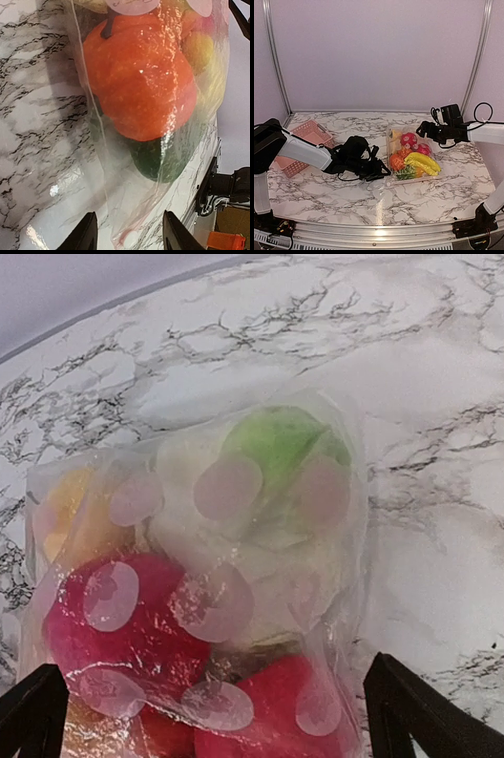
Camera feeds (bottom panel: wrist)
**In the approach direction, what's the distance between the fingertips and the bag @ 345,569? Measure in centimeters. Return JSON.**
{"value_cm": 8.8}

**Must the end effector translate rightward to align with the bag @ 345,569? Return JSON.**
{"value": true}

